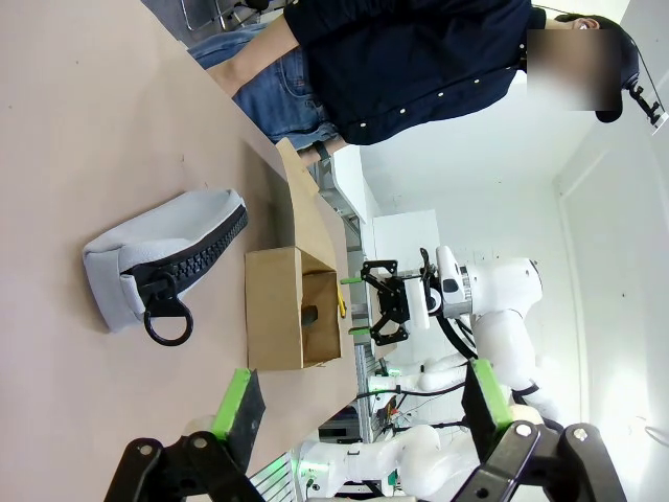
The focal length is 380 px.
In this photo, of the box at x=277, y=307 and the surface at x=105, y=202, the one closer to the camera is the surface at x=105, y=202.
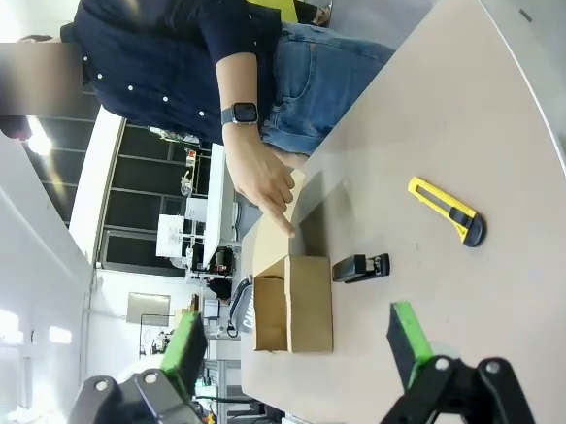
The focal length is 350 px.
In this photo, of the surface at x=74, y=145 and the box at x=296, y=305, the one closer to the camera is the box at x=296, y=305.
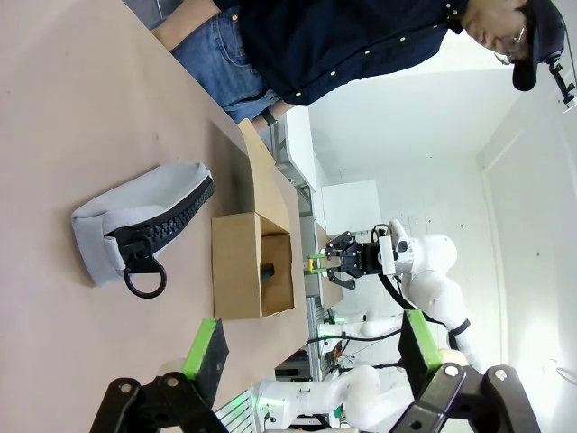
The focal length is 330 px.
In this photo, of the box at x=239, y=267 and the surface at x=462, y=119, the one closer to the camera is the box at x=239, y=267.
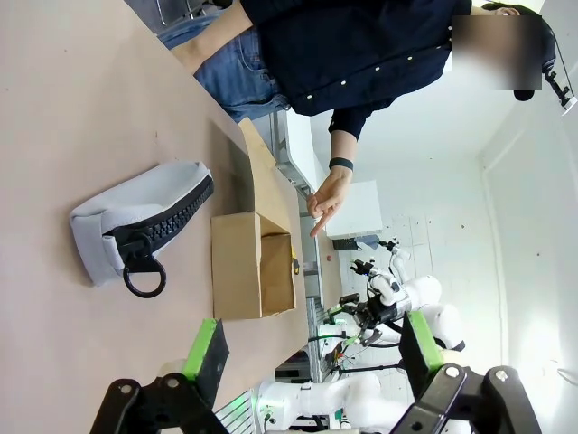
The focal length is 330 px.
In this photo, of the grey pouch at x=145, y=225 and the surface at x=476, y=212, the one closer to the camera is the grey pouch at x=145, y=225.
